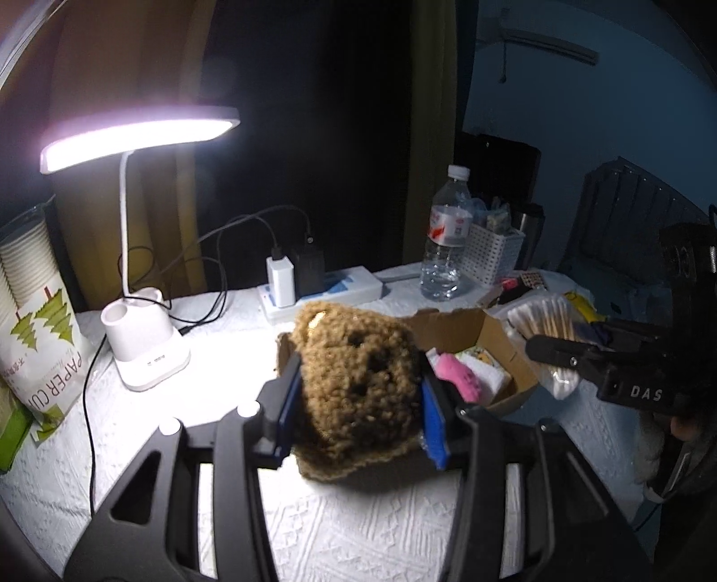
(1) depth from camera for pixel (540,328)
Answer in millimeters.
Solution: 157
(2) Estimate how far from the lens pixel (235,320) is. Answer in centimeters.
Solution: 36.6
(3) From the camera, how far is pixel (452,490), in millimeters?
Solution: 188
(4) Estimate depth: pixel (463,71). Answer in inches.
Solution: 45.0
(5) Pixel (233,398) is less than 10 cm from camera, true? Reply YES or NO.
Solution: NO
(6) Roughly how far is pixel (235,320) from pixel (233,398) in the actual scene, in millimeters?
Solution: 137
